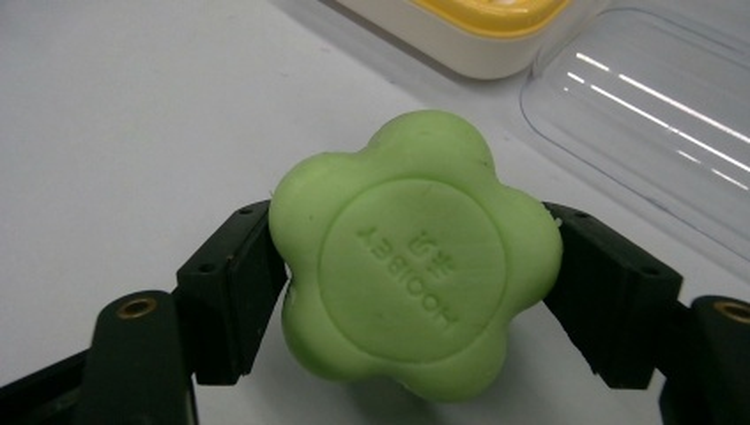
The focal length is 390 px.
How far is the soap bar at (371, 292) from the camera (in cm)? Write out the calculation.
Actual span ~ 5.0 cm
Edges: (297, 358), (498, 181)
Apparent span = sqrt((498 - 297)**2 + (358 - 181)**2) = 268 px
Distance from the camera = focal length * actual span / apparent span = 390 * 5.0 / 268 = 7.3 cm
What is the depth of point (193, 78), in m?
0.168
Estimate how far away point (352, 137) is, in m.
0.151
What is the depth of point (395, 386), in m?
0.112
